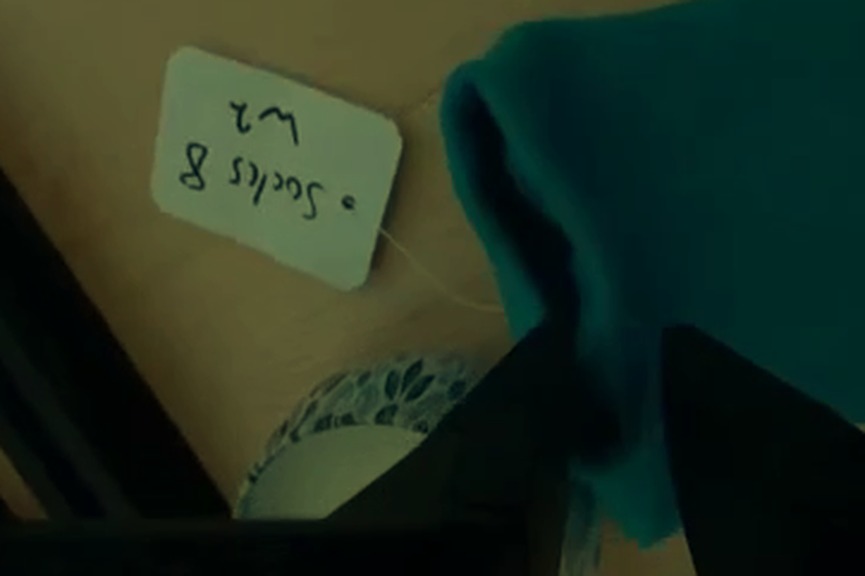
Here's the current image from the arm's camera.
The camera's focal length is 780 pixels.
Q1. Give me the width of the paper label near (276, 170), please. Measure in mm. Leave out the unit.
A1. 32

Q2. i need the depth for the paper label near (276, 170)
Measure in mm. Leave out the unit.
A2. 138

